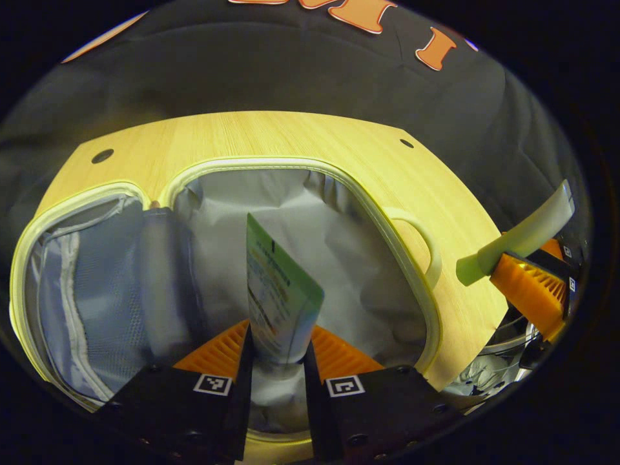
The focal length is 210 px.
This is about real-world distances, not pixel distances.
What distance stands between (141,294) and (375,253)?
8.80 inches

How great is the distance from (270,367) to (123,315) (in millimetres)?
124

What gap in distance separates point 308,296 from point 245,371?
0.061 metres

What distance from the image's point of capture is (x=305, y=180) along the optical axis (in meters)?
0.248

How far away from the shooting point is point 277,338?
0.275ft

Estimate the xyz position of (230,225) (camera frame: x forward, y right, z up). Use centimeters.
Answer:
(22.1, -9.0, 1.0)

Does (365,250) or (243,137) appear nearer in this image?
(365,250)

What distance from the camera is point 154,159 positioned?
0.260 m

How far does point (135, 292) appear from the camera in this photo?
4.26 inches

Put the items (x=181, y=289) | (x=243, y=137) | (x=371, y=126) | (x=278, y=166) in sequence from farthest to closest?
(x=371, y=126) → (x=243, y=137) → (x=278, y=166) → (x=181, y=289)

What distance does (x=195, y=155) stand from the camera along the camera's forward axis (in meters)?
0.291

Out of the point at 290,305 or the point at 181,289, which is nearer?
the point at 290,305

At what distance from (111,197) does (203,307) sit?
169mm

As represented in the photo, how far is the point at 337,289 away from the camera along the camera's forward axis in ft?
0.701

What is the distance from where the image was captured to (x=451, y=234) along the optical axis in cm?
38.1

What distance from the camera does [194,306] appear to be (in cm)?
13.0

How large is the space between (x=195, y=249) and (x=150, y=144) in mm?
301

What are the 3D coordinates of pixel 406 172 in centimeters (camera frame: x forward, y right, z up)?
(46.4, 24.8, 16.9)

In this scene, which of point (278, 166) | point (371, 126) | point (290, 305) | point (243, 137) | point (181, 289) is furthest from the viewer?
point (371, 126)

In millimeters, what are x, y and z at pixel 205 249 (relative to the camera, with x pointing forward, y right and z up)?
(193, -108, -20)

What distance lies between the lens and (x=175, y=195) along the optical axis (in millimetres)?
162

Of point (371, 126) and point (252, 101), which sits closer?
point (252, 101)

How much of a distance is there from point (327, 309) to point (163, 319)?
0.154 metres
